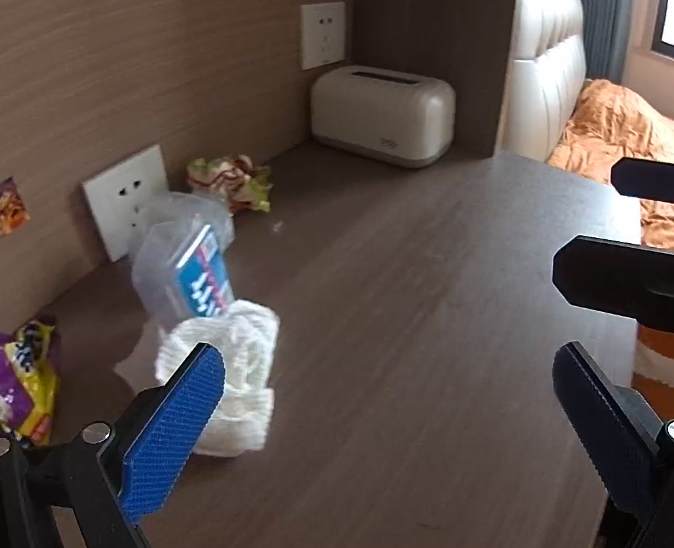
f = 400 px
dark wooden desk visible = yes
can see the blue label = yes
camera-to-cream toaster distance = 17.1in
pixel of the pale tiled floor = not in view
